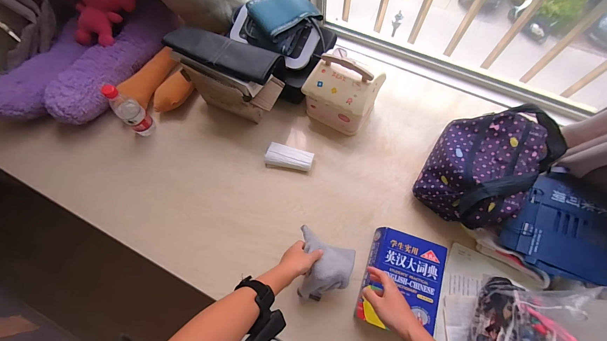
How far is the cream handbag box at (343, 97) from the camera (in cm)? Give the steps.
Endpoints: (358, 61), (322, 123)
Actual size: about 19.9 cm
Apparent size = sqrt((358 - 322)^2 + (123 - 61)^2) = 72 px
Focal length: about 270 px
Depth = focal length * actual size / apparent size = 270 * 19.9 / 72 = 74.6 cm
